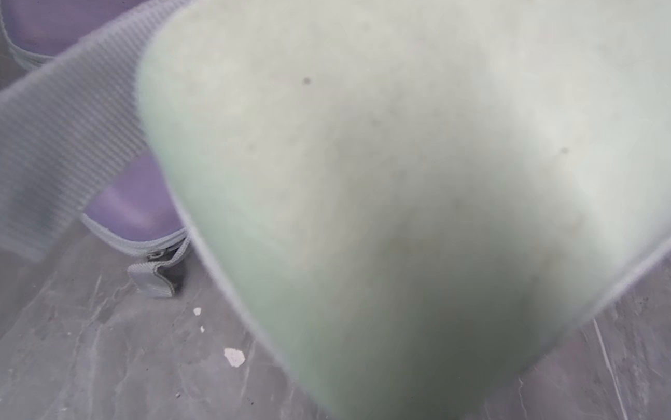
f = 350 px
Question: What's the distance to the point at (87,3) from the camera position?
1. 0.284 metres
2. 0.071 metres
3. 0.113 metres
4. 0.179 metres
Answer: 1

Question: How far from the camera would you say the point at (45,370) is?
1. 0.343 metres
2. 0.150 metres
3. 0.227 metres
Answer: 3

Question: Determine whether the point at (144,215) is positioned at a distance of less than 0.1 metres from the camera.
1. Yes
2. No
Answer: 2

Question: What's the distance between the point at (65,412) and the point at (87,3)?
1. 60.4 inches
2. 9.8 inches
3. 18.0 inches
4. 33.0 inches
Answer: 2

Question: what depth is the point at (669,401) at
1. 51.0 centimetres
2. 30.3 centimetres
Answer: 2

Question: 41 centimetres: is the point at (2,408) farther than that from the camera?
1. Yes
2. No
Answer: 2

